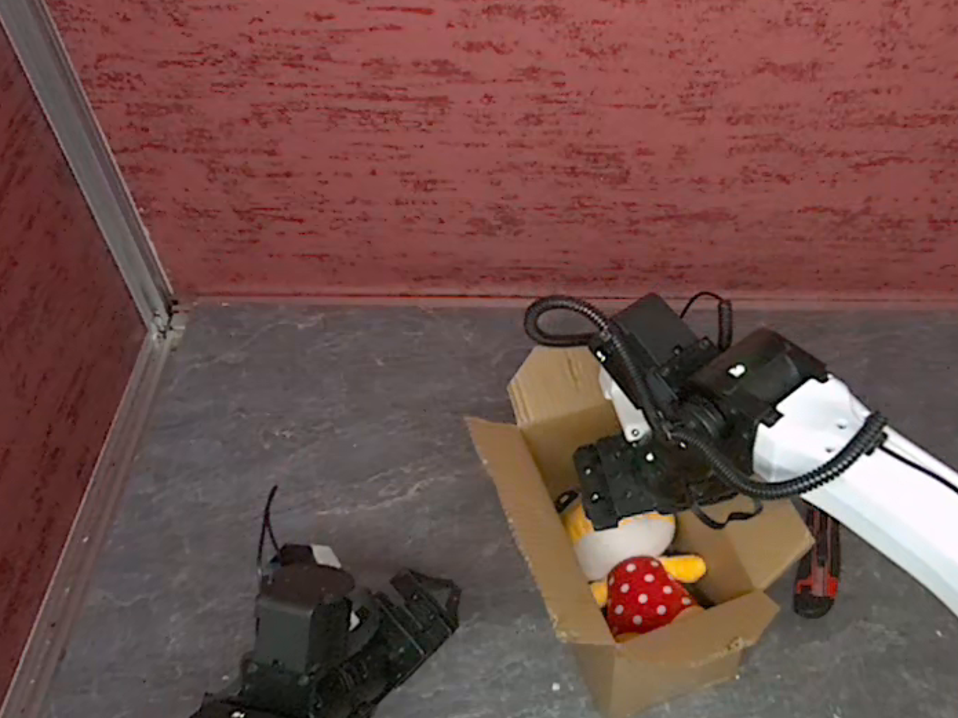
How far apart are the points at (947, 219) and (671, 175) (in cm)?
33.4
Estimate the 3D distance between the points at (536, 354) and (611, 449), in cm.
17.6
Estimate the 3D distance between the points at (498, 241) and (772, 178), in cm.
32.6
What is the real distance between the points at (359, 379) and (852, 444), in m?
0.751
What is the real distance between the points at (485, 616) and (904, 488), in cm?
51.9
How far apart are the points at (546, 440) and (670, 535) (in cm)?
15.2
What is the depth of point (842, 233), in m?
1.177
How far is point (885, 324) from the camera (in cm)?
122.9
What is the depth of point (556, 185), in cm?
112.4
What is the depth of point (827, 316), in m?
1.238
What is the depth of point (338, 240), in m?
1.192
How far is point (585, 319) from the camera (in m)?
0.677
